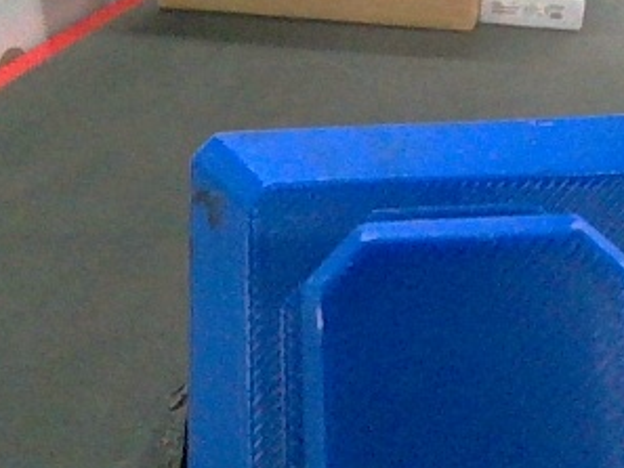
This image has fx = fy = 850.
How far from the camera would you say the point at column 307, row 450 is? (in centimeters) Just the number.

6.8

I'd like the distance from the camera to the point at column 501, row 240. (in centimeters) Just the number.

6.7

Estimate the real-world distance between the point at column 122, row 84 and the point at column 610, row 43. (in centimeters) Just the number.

61.7

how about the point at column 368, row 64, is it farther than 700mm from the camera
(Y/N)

Y

